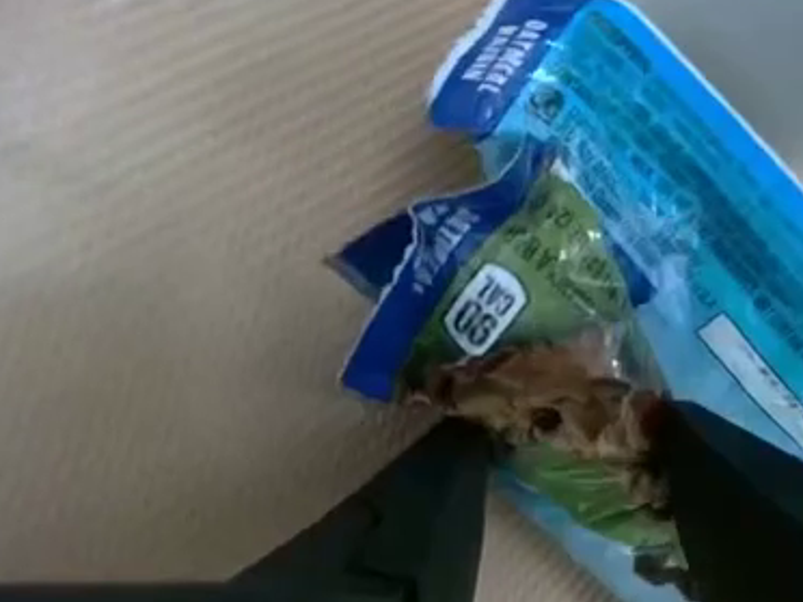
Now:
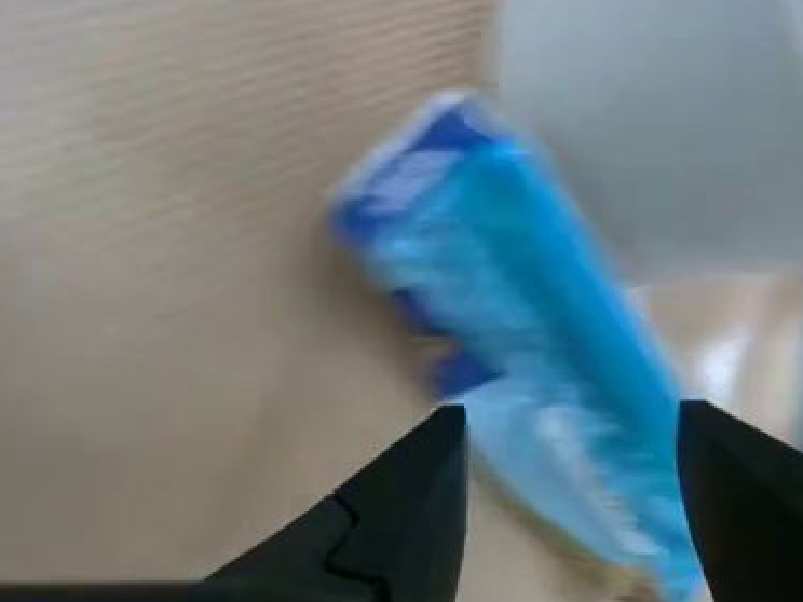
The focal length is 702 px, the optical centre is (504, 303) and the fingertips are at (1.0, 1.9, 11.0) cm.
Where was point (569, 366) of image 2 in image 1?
[727, 261]
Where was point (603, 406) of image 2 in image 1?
[777, 302]
